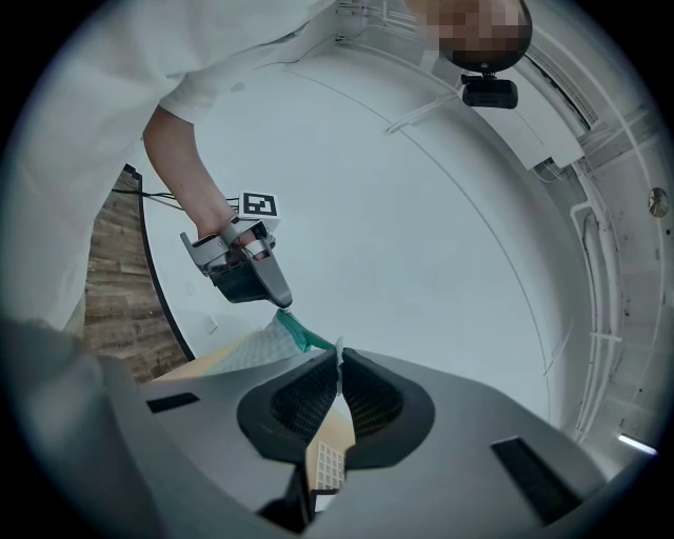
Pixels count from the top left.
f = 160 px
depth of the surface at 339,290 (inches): 31.1
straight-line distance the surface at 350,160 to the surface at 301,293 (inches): 32.3
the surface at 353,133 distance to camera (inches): 34.0
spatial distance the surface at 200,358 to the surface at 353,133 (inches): 53.1
